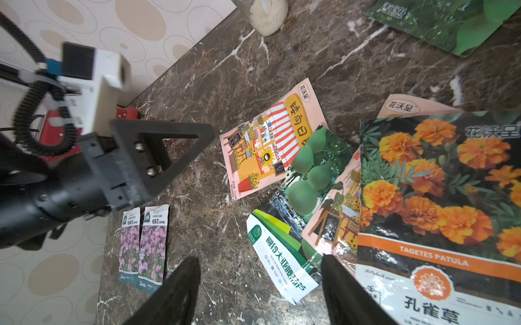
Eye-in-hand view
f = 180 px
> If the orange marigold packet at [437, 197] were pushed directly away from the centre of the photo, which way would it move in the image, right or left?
right
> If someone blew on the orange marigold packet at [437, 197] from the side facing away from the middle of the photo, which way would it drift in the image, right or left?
left
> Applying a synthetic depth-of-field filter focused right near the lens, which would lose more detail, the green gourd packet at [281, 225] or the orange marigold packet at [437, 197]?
the green gourd packet
